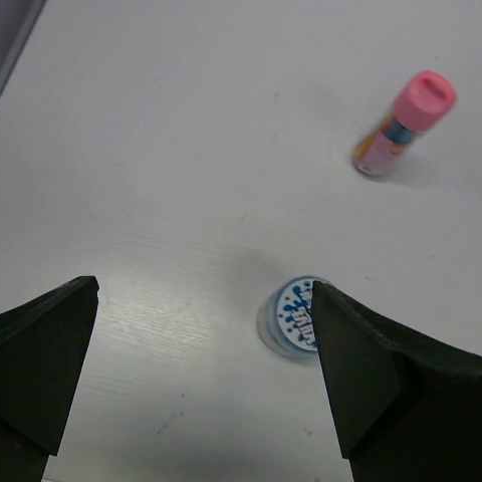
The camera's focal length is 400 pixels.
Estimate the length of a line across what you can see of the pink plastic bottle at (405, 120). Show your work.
Actual size: about 12.4 cm
Endpoints: (358, 169), (445, 79)
Size in the image = sqrt((445 - 358)^2 + (169 - 79)^2) = 125 px
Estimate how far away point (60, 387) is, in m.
0.117
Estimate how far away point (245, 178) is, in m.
0.425
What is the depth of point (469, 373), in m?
0.063
